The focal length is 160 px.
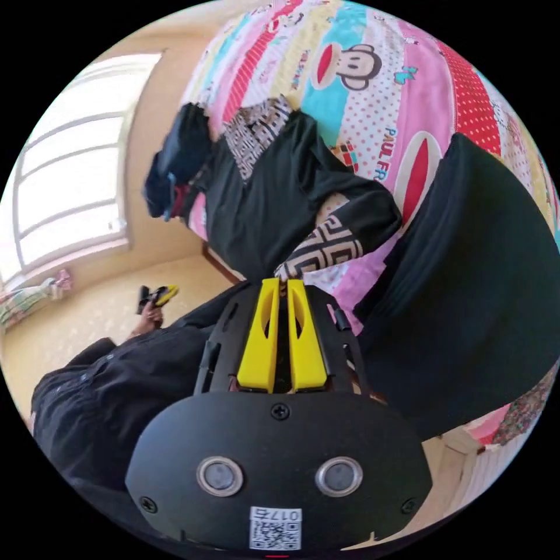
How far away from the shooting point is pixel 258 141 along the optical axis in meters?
0.35

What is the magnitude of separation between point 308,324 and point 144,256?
2.04 metres

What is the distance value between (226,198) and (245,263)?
233mm

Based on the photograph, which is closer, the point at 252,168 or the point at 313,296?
the point at 313,296

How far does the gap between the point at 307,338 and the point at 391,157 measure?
34.9cm

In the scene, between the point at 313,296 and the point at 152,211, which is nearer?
the point at 313,296

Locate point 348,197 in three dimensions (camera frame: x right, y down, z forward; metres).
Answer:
(0.137, -0.176, 0.284)

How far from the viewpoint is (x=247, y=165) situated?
15.50 inches

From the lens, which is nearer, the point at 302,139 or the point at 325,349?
the point at 325,349

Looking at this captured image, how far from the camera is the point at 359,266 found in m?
0.31

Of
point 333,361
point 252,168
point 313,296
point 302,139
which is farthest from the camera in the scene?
point 252,168

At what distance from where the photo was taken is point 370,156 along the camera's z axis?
0.23m

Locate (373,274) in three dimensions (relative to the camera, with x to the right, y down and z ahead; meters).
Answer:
(0.184, -0.021, 0.292)

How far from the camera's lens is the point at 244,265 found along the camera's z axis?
0.49m

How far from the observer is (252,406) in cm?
4.5

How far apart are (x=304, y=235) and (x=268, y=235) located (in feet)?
0.33

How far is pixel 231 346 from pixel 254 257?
407 millimetres

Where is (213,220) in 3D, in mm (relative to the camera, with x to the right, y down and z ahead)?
(-251, -240, 553)

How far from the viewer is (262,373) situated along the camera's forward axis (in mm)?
61

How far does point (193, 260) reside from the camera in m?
1.81

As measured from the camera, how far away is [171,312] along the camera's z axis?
1149mm

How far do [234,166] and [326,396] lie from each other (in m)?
0.59

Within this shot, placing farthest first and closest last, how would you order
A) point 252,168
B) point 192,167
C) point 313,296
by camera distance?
point 192,167
point 252,168
point 313,296
